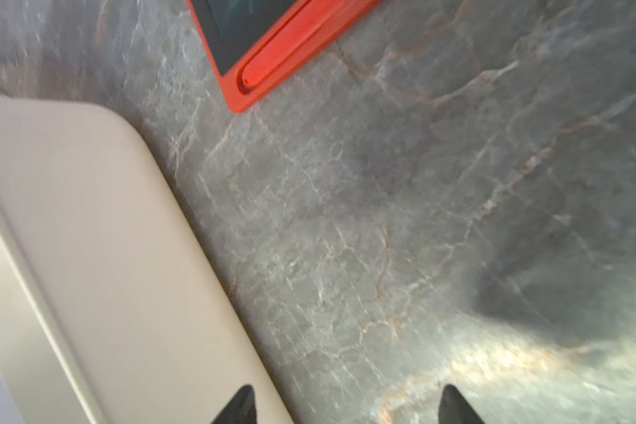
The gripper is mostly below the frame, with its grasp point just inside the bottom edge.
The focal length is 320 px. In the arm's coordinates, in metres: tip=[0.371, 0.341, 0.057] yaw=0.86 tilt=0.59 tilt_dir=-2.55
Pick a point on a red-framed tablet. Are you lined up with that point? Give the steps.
Red-framed tablet: at (304, 12)
Spot straight below the gripper: (403, 331)
Offset right in the picture ≈ -0.043 m
Offset up in the picture ≈ 0.110 m
Picture right, in the arm's axes = (cos(yaw), sin(yaw)) = (cos(0.86), sin(0.86)) = (0.652, 0.758)
Picture up, in the arm's axes = (-sin(yaw), cos(yaw)) = (-0.758, 0.652)
Move = offset right × picture right + offset up × picture up = -0.043 × (0.652, 0.758) + 0.110 × (-0.758, 0.652) = (-0.111, 0.039) m
Target = tip + move = (0.371, 0.341) + (-0.111, 0.039) = (0.260, 0.380) m
Distance to move = √((-0.111)² + 0.039²) = 0.118 m
Lined up (within 0.02 m)? 0.118 ≥ 0.02, so no
